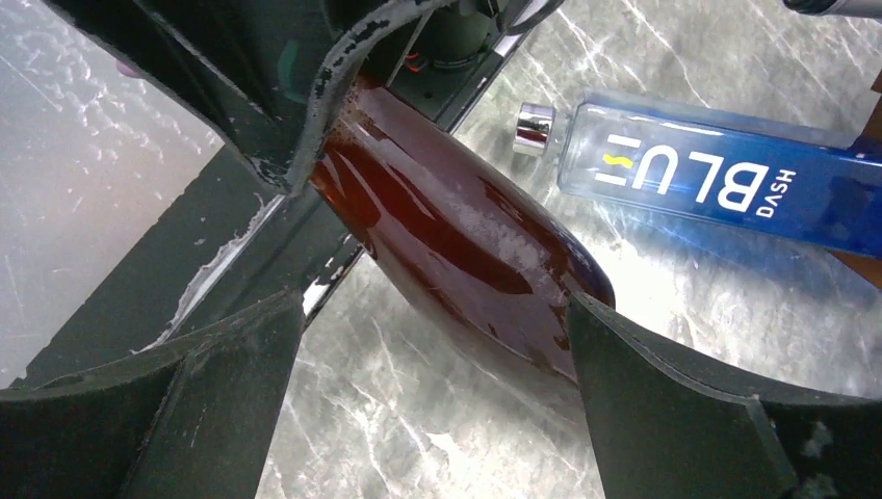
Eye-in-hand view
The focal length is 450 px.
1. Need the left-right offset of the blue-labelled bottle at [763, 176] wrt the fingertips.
7.4 inches right.
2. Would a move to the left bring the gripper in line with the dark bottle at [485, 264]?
Nope.
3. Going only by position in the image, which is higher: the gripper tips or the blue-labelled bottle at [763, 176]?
The blue-labelled bottle at [763, 176].
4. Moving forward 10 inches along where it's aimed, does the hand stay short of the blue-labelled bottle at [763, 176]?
Nope.
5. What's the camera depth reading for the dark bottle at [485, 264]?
6.1 inches.
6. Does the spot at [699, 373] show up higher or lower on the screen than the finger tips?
Lower.
